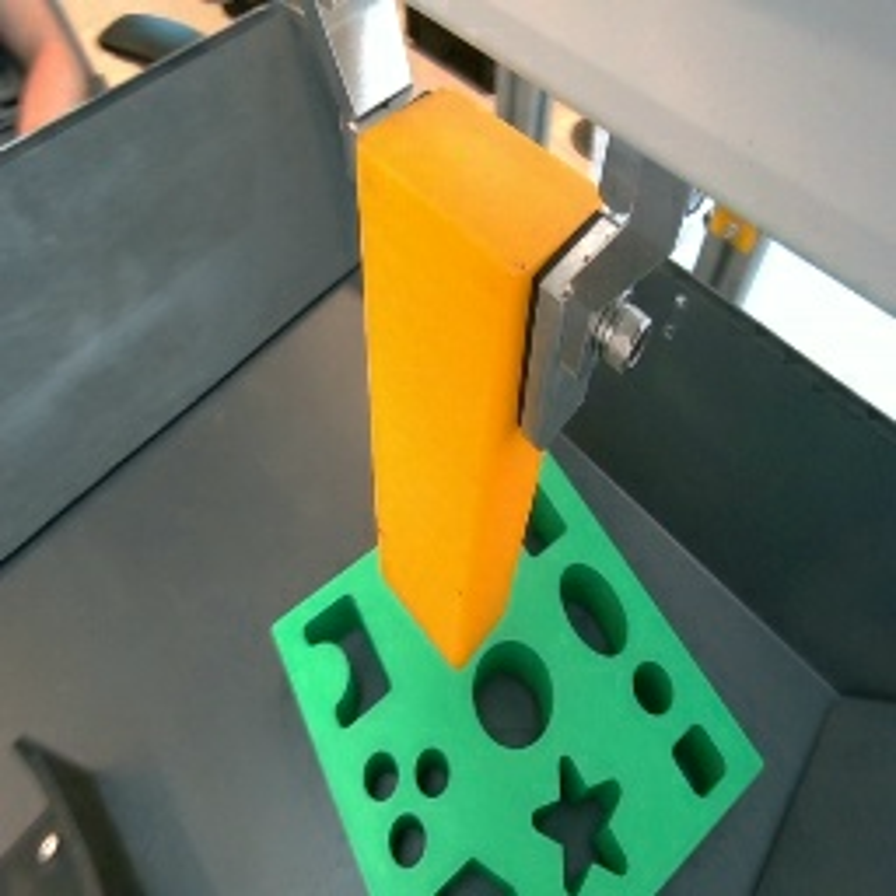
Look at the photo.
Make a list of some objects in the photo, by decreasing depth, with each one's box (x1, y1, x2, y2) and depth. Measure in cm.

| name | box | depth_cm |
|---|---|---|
| green shape sorting board | [273, 458, 763, 896] | 34.2 |
| black plastic bracket | [0, 738, 140, 896] | 31.3 |

